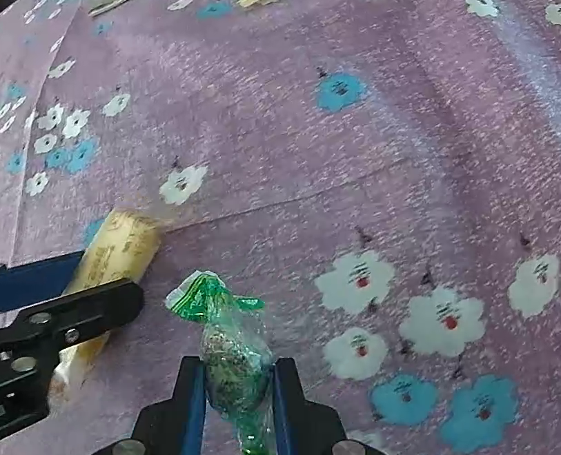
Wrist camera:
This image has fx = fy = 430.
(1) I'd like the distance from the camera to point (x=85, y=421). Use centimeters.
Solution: 15.6 cm
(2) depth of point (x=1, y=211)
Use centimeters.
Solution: 25.2 cm
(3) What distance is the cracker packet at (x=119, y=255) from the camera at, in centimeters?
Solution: 16.9 cm
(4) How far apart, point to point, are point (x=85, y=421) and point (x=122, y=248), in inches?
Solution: 3.1 in
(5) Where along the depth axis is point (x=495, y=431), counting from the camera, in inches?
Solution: 4.2 in
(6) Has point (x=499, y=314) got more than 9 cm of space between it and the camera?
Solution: yes
